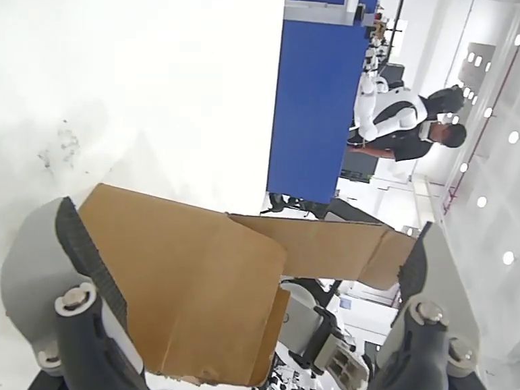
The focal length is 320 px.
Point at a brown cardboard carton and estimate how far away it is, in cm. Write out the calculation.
Location: (198, 276)
Endpoints: (223, 383), (247, 216)
Span in pixels = sqrt((247 - 223)^2 + (383 - 216)^2) = 169 px
True span: about 8.5 cm
Depth = focal length * true span / span in pixels = 320 * 8.5 / 169 = 16.1 cm
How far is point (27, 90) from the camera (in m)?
0.128
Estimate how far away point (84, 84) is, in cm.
15.7
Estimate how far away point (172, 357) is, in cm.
14.9
